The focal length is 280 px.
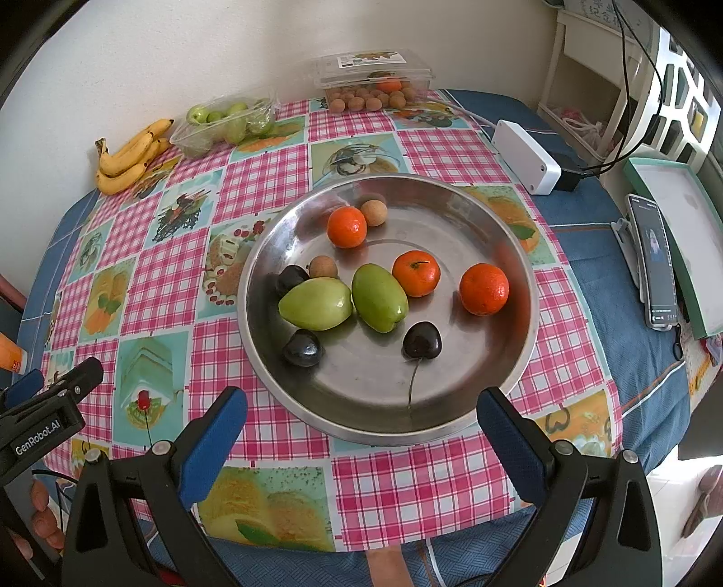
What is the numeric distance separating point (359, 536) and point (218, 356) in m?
0.18

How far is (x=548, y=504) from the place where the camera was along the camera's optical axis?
0.04 meters

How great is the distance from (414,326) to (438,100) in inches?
16.30

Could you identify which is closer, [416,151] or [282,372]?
[282,372]

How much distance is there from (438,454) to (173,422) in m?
0.22

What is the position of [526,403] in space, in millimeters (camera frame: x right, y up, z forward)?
(127, -72, 177)

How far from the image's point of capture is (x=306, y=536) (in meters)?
0.15

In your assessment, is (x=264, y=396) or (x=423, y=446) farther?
(x=264, y=396)

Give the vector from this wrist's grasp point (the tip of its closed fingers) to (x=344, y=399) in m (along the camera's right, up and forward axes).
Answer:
(-0.012, -0.027, 0.062)

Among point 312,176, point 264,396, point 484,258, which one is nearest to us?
point 264,396

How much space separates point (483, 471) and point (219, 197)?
0.40 metres

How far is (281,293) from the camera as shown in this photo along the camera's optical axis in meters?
0.22

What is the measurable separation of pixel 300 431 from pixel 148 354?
0.591ft

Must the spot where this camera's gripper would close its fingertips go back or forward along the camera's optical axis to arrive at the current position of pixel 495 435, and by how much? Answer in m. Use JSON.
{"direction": "back", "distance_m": 0.044}

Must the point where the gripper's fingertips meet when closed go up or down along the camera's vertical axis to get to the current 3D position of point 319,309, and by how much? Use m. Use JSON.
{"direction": "up", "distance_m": 0.037}

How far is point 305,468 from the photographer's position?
171 mm

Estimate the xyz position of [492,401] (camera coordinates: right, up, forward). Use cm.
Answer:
(4.9, -3.4, 9.1)

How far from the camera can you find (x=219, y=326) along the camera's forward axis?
227 millimetres

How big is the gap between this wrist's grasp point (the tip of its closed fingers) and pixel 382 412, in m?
0.06

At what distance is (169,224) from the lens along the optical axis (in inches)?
11.68

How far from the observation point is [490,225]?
0.711 feet

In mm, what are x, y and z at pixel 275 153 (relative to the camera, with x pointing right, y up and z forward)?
(-116, 217, 327)

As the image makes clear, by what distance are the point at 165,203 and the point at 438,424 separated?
442 mm

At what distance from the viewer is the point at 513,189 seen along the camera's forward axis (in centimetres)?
27.2

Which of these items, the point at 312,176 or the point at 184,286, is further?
the point at 312,176

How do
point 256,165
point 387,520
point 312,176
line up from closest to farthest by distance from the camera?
1. point 387,520
2. point 312,176
3. point 256,165

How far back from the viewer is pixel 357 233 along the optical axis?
227mm
